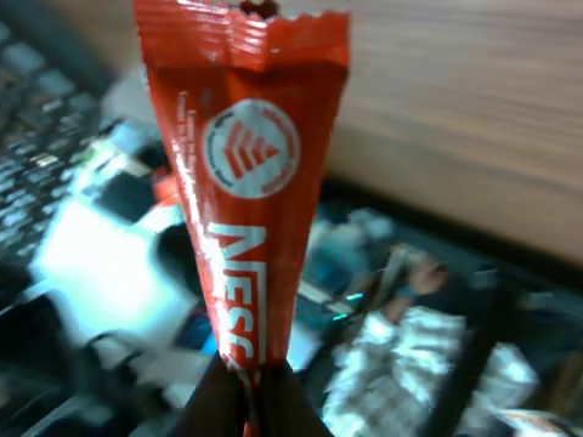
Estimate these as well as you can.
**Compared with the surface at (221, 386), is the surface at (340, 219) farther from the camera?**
Yes.

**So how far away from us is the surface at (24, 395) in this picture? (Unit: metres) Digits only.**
0.229

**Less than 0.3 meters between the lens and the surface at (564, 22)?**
Yes.

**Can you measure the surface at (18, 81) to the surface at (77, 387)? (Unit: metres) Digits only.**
0.282

